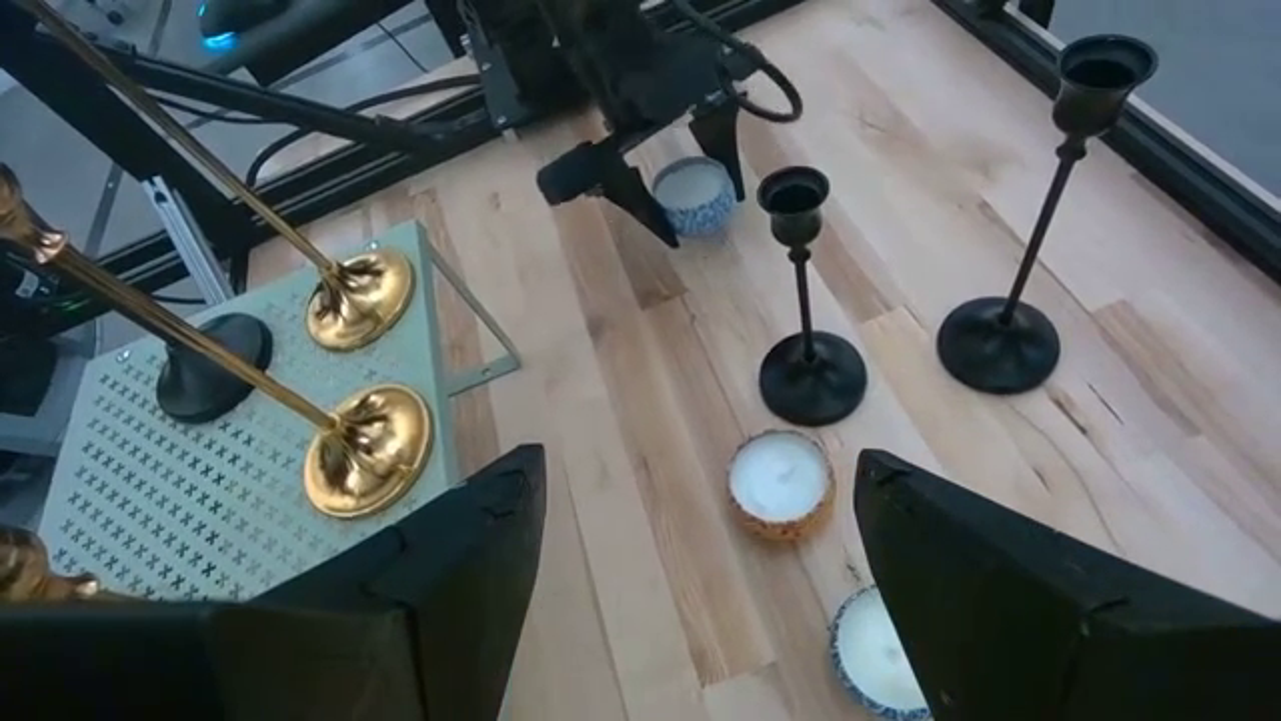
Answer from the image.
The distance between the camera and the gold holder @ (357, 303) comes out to 14 inches.
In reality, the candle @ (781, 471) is 2 inches wide.
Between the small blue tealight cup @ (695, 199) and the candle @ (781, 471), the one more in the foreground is the candle.
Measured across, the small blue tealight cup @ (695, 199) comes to 2 inches.
